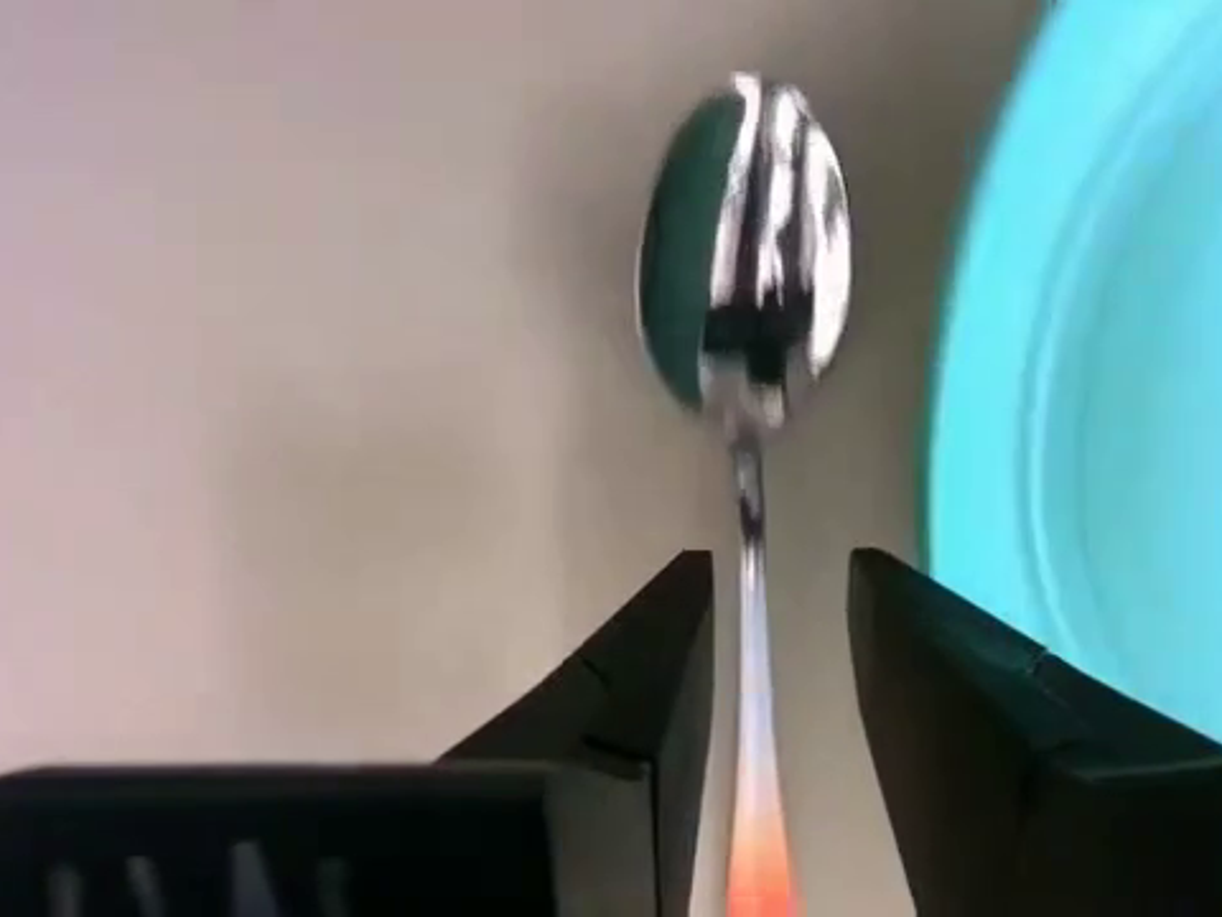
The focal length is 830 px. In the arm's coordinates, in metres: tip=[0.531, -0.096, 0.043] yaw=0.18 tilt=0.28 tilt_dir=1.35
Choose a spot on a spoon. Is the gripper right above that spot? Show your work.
Spoon: at (744, 245)
Spot straight below the gripper: (757, 539)
Gap right in the image: about -0.007 m
Gap up in the image: about 0.046 m
Image right, in the arm's axes = (cos(yaw), sin(yaw)) = (cos(0.18), sin(0.18)) = (0.984, 0.179)
Image up, in the arm's axes = (-sin(yaw), cos(yaw)) = (-0.179, 0.984)
Move = gap right * image right + gap up * image up = -0.007 * (0.984, 0.179) + 0.046 * (-0.179, 0.984) = (-0.015, 0.044) m
Target = tip + move = (0.531, -0.096) + (-0.015, 0.044) = (0.516, -0.052) m
Distance to move = sqrt((-0.015)^2 + 0.044^2) = 0.046 m
Lined up (within 0.02 m)? 0.046 >= 0.02, so no
